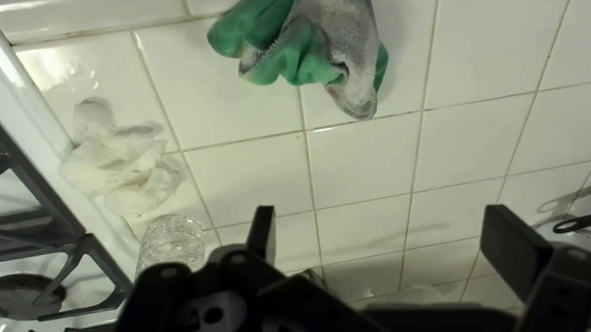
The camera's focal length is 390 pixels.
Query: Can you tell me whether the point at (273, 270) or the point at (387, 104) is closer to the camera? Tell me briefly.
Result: The point at (273, 270) sits closer.
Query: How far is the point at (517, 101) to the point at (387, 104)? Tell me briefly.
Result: My estimate is 0.130 metres.
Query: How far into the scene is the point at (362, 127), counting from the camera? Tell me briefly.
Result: 0.358 metres, roughly.
